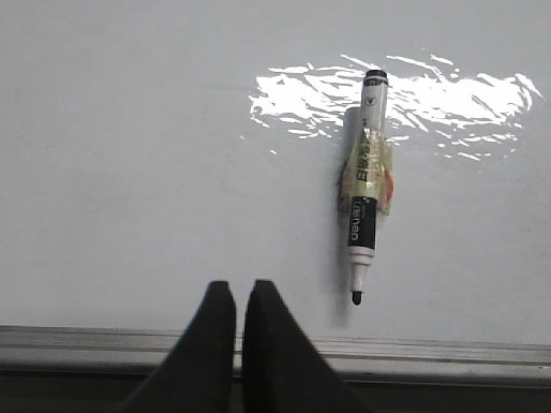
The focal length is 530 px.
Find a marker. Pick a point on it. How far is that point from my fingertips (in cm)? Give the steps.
Where the fingertips would meet: pixel (241, 318), depth ≈ 11.6 cm
Marker: pixel (365, 162), depth ≈ 29.6 cm
Forward = object depth − fingertip depth = 29.6 − 11.6 = 18.0 cm
Right of the fingertips ≈ 6.9 cm
Down from the fingertips ≈ -3.6 cm
Total distance = √(forward² + right² + down²) = √(18.0² + 6.9² + (-3.6)²) = 19.6 cm
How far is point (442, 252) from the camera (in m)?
0.308
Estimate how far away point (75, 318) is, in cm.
28.1
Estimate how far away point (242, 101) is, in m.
0.331
